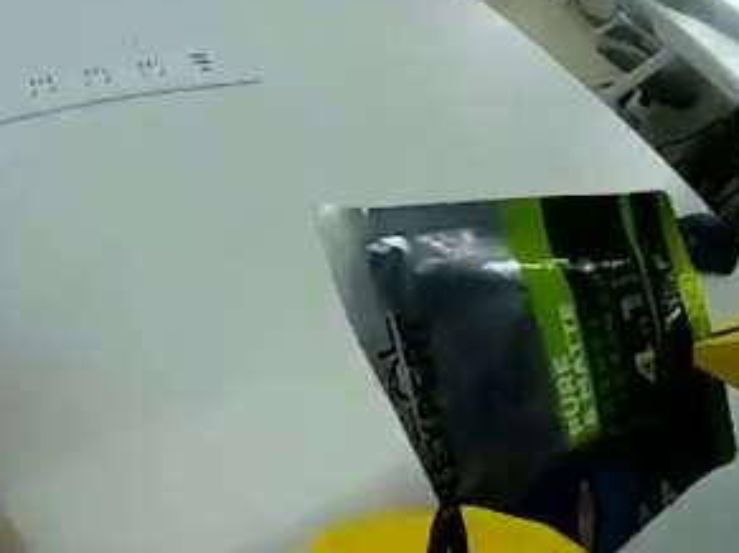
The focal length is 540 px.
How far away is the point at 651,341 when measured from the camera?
0.157m

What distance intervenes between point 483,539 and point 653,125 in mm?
2291

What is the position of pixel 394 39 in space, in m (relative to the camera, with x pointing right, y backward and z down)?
(0.021, -0.512, -0.243)

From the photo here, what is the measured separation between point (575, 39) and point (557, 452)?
3.507m

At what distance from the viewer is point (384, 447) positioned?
236mm

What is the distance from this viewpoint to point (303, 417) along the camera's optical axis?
0.768 feet

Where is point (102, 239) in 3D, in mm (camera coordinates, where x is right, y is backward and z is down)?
(-140, -255, -18)

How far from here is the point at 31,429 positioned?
0.608ft

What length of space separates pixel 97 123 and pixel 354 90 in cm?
20.9

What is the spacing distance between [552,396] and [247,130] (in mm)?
280

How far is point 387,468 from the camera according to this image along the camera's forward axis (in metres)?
0.229

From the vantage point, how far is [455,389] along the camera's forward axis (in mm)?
119

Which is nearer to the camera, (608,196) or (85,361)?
(608,196)

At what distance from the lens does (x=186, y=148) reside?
1.037 feet

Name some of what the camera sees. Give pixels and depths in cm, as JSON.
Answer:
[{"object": "flush socket strip", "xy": [67, 84], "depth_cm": 31.6}]

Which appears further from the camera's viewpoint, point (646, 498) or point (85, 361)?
point (85, 361)

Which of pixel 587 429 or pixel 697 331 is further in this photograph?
pixel 697 331

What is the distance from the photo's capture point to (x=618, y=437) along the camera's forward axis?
145mm
